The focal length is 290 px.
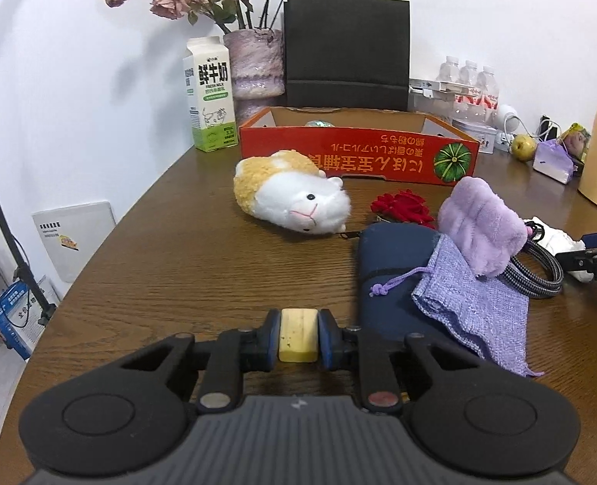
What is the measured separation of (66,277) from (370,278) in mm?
1233

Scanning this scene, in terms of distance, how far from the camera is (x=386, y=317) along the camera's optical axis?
0.460ft

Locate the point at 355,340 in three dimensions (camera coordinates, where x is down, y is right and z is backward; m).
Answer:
(0.035, 0.020, -0.098)

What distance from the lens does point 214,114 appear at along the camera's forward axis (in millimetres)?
487

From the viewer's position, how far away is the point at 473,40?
1.677ft

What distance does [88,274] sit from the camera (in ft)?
0.709

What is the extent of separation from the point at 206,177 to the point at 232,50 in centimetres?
28.3

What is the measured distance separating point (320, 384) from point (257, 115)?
0.415m

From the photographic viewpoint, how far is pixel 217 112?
48.9 centimetres

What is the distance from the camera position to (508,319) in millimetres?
155

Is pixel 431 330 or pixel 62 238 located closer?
pixel 431 330

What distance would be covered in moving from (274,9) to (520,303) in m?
0.697

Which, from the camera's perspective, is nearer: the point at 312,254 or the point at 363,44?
the point at 312,254

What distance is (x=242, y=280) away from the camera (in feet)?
0.691

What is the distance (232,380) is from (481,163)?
1.926ft

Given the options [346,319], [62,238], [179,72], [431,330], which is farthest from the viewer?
[62,238]

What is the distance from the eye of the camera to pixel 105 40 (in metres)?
0.479

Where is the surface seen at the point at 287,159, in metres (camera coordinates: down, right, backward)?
(-0.083, -0.011, -0.280)

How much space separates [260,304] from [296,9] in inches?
21.58

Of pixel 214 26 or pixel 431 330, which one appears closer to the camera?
pixel 431 330

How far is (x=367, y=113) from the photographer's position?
51.5 centimetres

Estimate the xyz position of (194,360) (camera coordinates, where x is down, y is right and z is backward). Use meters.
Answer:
(0.040, -0.036, -0.088)

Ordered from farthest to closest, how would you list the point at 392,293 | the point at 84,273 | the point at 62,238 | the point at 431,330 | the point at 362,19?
the point at 62,238, the point at 362,19, the point at 84,273, the point at 392,293, the point at 431,330
